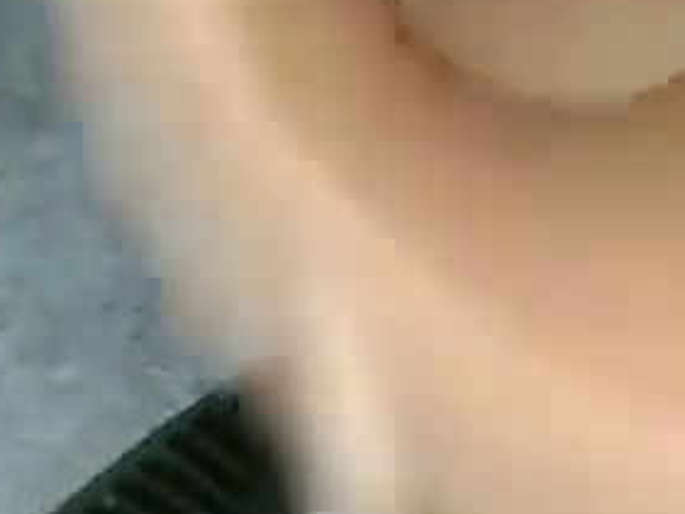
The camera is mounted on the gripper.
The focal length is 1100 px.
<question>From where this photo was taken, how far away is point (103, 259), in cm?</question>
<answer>The depth is 23 cm.</answer>
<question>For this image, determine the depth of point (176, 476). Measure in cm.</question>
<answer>The camera is 11 cm from point (176, 476).</answer>
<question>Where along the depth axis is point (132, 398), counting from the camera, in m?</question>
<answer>The camera is 0.24 m from point (132, 398).</answer>
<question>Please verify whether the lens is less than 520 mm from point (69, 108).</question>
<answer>Yes.</answer>
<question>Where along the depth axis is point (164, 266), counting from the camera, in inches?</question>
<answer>Point (164, 266) sits about 9 in away.</answer>
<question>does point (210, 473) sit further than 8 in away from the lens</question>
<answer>No.</answer>
